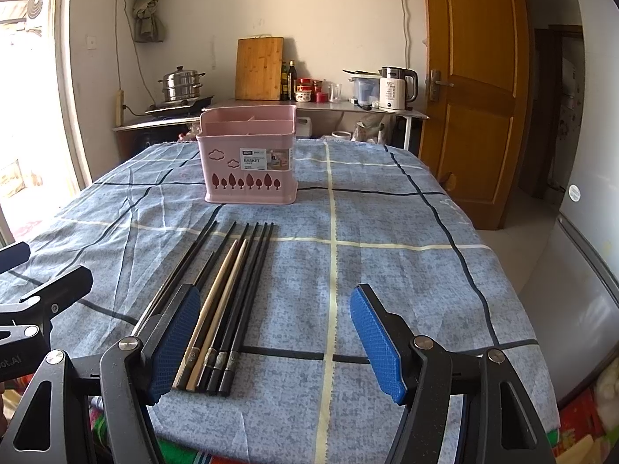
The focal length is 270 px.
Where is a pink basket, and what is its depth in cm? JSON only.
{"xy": [247, 146], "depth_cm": 38.1}
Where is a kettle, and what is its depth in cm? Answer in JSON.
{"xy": [398, 92], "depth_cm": 114.4}
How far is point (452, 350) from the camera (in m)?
0.174
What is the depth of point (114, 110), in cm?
141.6
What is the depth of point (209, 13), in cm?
144.5
